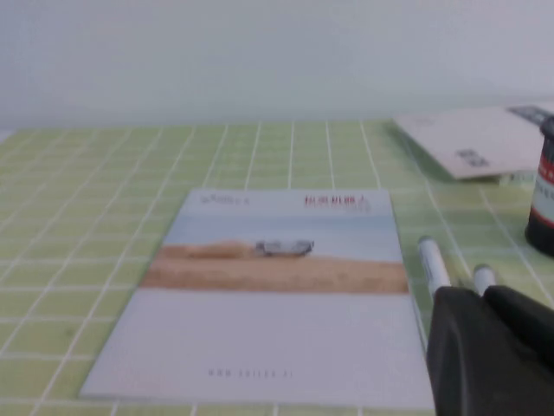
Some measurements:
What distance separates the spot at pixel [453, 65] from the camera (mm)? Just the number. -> 730
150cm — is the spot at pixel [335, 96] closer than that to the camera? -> yes
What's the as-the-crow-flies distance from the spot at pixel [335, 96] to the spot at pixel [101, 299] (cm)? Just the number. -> 47.9
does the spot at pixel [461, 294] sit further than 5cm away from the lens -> yes
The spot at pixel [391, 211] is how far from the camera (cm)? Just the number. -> 51.3
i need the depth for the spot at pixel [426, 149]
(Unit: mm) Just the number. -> 602
